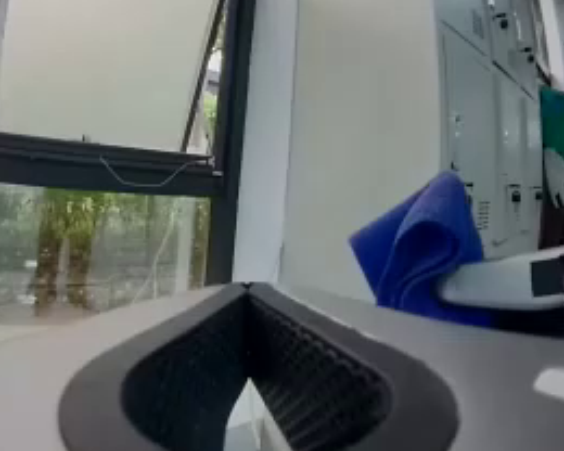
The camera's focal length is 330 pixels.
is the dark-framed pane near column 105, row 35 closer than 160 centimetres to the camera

yes

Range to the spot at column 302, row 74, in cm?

79.8 centimetres

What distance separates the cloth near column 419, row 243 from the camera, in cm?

18.2 centimetres

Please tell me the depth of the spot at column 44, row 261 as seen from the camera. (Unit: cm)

93.5 centimetres

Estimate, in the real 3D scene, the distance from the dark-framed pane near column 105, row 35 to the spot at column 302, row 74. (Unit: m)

0.658 metres

